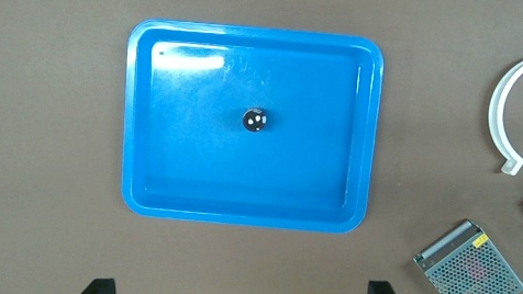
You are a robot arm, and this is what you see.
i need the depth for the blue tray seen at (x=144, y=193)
Approx. 0.599 metres.
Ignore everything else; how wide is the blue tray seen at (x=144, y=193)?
Approx. 0.334 metres.
